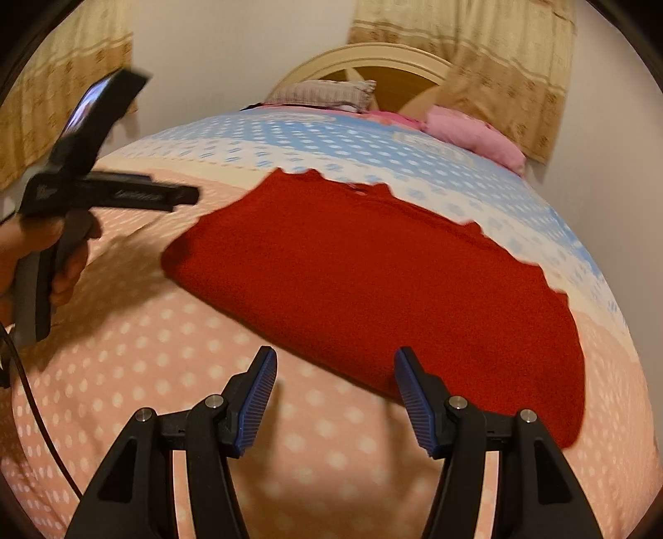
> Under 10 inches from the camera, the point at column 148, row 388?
yes
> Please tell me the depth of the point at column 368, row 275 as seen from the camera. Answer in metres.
Roughly 0.199 metres.
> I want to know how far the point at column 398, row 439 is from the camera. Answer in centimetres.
That's 11.9 centimetres.
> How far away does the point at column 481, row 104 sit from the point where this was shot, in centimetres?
Roughly 106.9 centimetres from the viewpoint.
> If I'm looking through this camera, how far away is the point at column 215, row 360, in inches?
It's roughly 5.5 inches from the lens.
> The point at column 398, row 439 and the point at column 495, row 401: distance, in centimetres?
Estimated: 7.3 centimetres.
